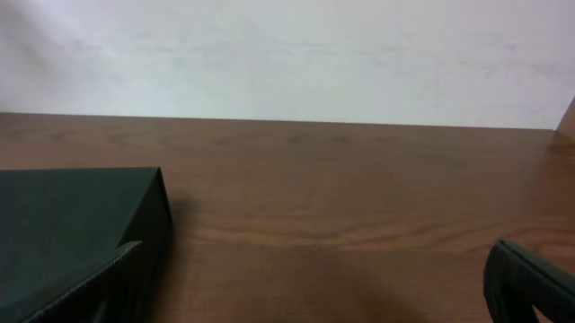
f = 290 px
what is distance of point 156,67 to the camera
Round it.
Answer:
58 centimeters
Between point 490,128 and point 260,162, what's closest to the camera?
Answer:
point 260,162
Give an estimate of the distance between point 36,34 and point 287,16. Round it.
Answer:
48 centimeters
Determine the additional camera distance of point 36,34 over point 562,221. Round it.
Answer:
19 centimeters
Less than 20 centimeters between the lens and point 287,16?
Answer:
nope
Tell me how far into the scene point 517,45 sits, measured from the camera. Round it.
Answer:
52 centimeters
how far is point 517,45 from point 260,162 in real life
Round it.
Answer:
51 centimeters
